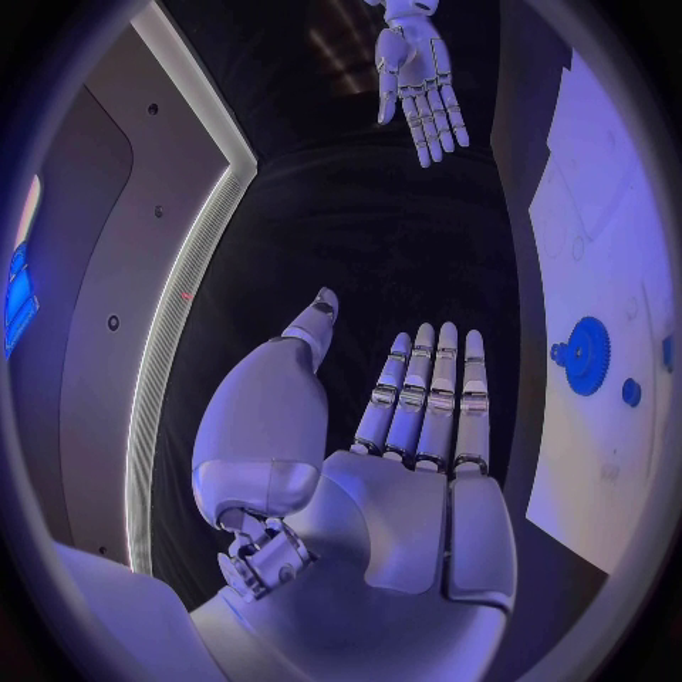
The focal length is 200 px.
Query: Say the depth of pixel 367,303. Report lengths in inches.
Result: The camera is 27.4 in from pixel 367,303.
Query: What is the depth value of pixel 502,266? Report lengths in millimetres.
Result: It's about 574 mm away.
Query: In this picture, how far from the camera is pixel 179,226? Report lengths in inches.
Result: The camera is 35.5 in from pixel 179,226.
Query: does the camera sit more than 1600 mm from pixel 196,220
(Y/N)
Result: N
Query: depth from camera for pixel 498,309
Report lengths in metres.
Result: It's about 0.550 m away.
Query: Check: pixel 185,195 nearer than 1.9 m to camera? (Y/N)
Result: Y
